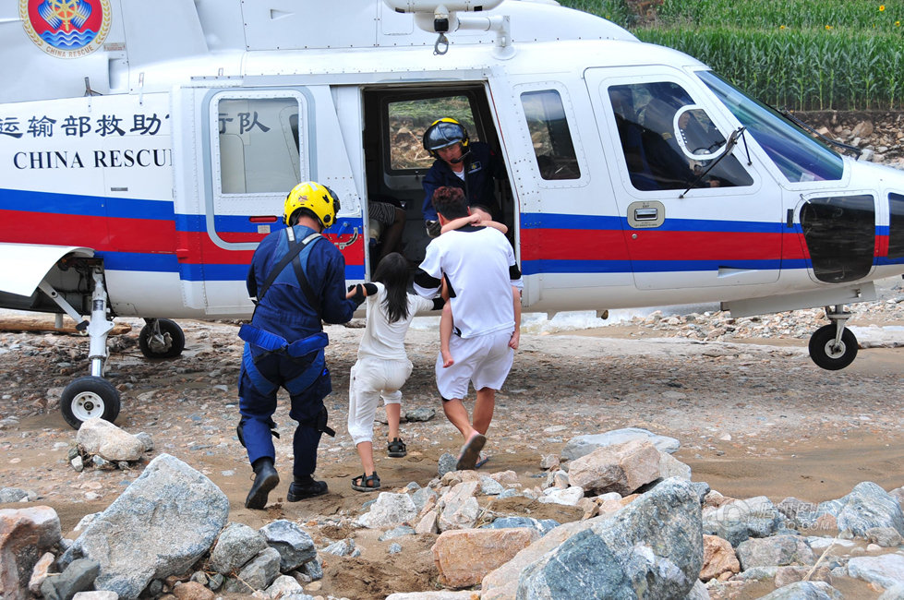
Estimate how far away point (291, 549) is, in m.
4.07
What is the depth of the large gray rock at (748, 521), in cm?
446.9
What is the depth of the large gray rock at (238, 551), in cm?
394.9
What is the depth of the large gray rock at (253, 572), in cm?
393.4
